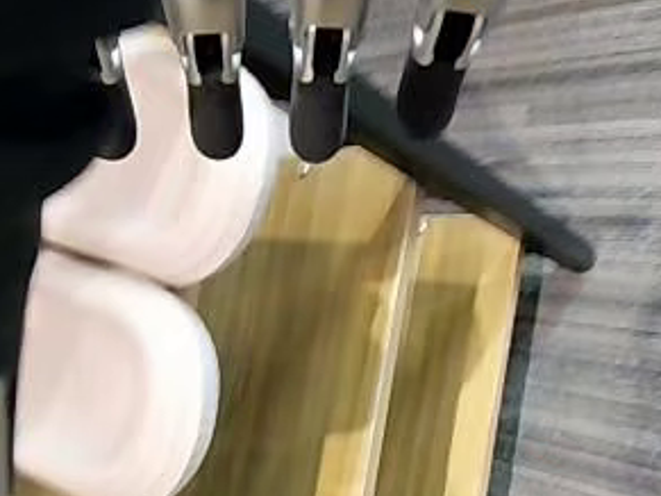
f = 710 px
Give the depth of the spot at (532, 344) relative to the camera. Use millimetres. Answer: 670
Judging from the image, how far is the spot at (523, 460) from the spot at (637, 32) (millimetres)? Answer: 376
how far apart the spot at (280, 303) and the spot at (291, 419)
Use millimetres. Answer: 76
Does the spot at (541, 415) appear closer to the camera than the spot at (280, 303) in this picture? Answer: no
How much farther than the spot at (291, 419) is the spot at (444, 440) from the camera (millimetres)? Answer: 137
